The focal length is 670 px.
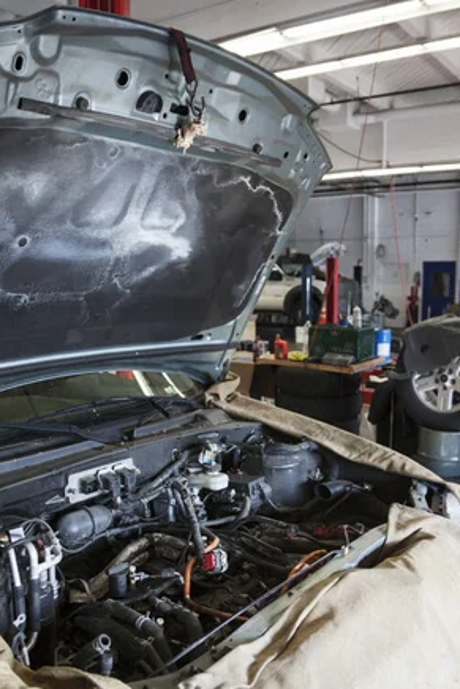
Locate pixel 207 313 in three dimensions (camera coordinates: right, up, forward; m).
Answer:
(-0.09, 0.12, 2.69)

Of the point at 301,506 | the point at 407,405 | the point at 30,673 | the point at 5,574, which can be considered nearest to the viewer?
the point at 30,673

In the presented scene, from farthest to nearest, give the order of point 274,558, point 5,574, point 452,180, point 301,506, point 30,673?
1. point 452,180
2. point 301,506
3. point 274,558
4. point 5,574
5. point 30,673

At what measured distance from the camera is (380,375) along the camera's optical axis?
21.9ft

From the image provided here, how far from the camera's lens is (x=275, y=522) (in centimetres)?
228

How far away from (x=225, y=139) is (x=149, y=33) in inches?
17.1

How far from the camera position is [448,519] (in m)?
2.04

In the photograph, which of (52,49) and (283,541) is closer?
(52,49)

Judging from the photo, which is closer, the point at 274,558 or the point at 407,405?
the point at 274,558

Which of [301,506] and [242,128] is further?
[301,506]

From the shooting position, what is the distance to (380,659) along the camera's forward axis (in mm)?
1389

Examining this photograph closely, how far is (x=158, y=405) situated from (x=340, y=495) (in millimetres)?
765

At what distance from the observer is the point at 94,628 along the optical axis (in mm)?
1657

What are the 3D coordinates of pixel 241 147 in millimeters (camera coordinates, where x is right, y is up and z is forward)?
(35, 613, 2129)

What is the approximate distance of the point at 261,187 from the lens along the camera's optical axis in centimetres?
237

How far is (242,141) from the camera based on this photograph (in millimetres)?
2124

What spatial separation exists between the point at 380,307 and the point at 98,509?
11.7m

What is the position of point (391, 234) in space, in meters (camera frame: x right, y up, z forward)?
(3.75, 2.55, 15.75)

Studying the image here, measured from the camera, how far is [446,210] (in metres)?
14.8

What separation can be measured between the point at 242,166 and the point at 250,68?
0.35 metres

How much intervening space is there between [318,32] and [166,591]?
4.10 meters

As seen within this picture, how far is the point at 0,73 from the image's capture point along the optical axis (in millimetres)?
1538

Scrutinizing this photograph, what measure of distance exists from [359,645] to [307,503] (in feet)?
3.56
